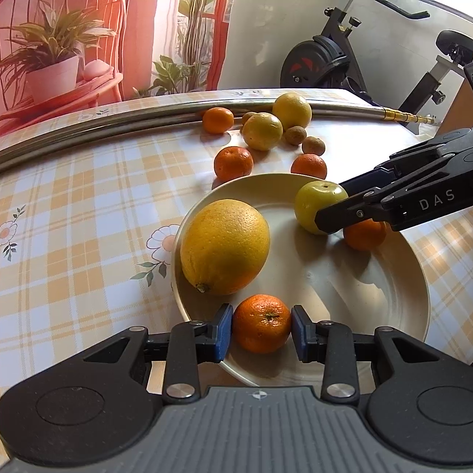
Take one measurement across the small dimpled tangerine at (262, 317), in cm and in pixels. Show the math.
Real span ≈ 3.3 cm
Opposite edges: (259, 353), (264, 294)
Span in pixels = sqrt((264 - 259)^2 + (353 - 294)^2) = 59 px
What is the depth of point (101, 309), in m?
0.158
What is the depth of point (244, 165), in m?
0.246
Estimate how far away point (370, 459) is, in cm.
3.7
